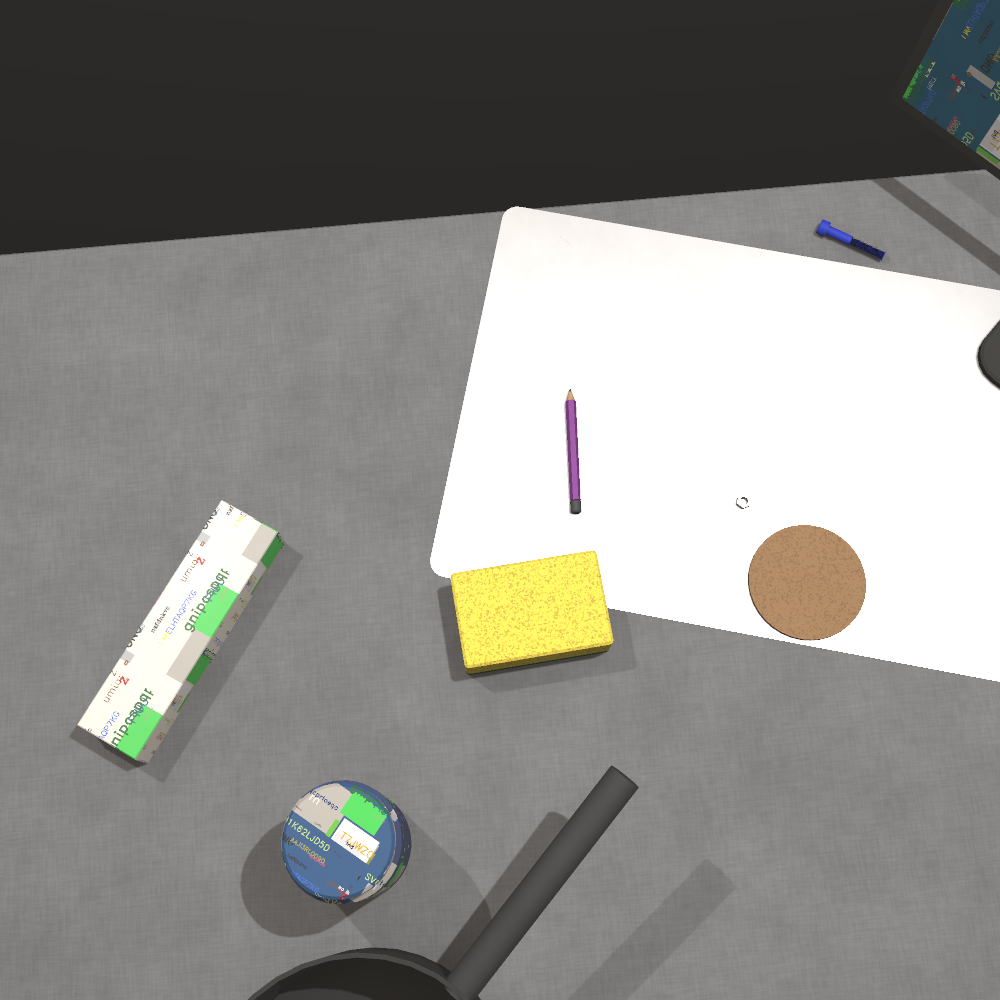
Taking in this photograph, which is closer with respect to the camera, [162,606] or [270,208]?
[162,606]

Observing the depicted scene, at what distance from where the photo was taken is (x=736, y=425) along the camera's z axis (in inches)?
41.16

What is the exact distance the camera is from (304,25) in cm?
127.9

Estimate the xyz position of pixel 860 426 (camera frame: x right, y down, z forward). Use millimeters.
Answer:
(283, -58, 1046)

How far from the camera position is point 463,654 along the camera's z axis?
0.960m

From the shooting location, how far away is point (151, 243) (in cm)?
108.6

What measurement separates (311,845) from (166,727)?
0.191 m

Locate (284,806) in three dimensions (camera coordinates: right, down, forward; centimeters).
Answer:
(-15.6, 22.2, 96.7)

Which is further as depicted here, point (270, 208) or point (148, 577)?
point (270, 208)

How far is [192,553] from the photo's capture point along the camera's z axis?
3.215ft

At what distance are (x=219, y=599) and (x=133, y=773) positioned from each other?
142 millimetres

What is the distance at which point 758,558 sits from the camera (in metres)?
1.013

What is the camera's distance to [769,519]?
3.363 ft

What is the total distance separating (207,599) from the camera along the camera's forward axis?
3.185 ft

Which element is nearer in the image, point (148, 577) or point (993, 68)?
point (993, 68)

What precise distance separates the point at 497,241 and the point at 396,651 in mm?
345

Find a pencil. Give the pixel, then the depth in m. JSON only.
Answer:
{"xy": [573, 454], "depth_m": 1.031}

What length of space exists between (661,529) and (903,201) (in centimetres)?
34.8

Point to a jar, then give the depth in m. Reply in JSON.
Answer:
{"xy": [345, 842], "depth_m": 0.838}
